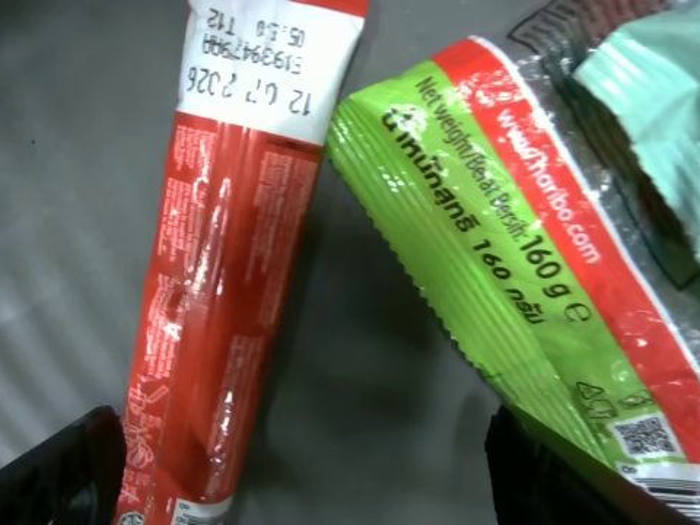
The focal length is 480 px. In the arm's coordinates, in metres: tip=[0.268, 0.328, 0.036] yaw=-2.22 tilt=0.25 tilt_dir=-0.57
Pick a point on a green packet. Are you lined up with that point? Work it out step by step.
Green packet: at (591, 340)
Where the gripper would land: (306, 391)
Gap right in the picture ≈ 0.055 m
Gap up in the picture ≈ 0.020 m
Picture right, in the arm's axes = (cos(yaw), sin(yaw)) = (cos(-2.22), sin(-2.22)) = (-0.605, -0.797)
Picture up, in the arm's axes = (-sin(yaw), cos(yaw)) = (0.797, -0.605)
Move = gap right × picture right + gap up × picture up = 0.055 × (-0.605, -0.797) + 0.020 × (0.797, -0.605) = (-0.017, -0.056) m
Goal = tip + move = (0.268, 0.328) + (-0.017, -0.056) = (0.251, 0.272) m
Distance to move = √((-0.017)² + (-0.056)²) = 0.059 m
Lined up (within 0.02 m)? 0.059 ≥ 0.02, so no
